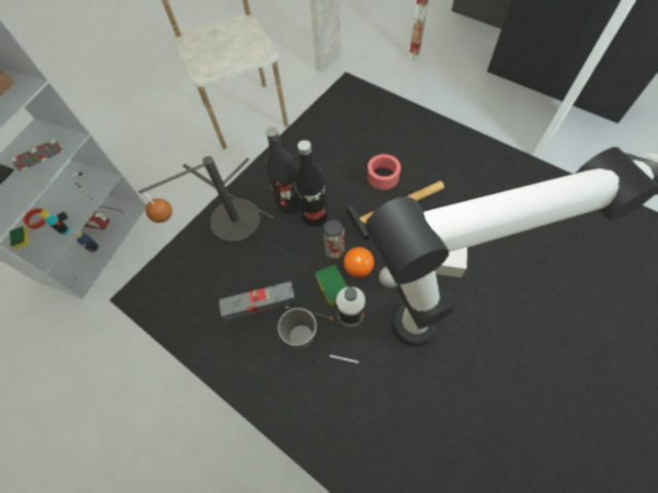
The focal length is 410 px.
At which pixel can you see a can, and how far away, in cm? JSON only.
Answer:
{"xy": [333, 239], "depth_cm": 103.3}

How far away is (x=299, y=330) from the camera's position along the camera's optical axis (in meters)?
1.039

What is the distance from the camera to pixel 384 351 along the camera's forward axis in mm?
1006

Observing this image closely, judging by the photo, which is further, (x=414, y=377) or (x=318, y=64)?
(x=318, y=64)

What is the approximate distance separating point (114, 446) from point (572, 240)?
1778mm

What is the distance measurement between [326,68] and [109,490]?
246.4 cm

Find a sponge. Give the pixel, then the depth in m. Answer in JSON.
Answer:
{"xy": [330, 282], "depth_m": 1.064}

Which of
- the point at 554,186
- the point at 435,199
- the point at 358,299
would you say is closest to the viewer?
the point at 554,186

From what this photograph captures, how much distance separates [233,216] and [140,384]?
39.37 inches

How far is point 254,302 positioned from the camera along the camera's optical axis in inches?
41.06

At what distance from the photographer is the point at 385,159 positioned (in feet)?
4.109

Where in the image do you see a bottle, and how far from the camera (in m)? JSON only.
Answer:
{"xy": [351, 306], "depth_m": 0.947}

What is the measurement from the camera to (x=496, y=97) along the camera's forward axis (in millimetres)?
2409

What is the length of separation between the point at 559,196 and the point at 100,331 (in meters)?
1.890

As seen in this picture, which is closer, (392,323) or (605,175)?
(605,175)

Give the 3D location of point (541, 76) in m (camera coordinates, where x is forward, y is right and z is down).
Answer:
(2.327, 1.217, -0.976)

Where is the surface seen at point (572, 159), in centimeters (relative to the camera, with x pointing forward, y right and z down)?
(216.0, 129.4, -46.2)

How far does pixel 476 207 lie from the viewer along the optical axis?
584 millimetres

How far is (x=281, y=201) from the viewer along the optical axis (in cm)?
116.5

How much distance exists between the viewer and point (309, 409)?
0.951 m
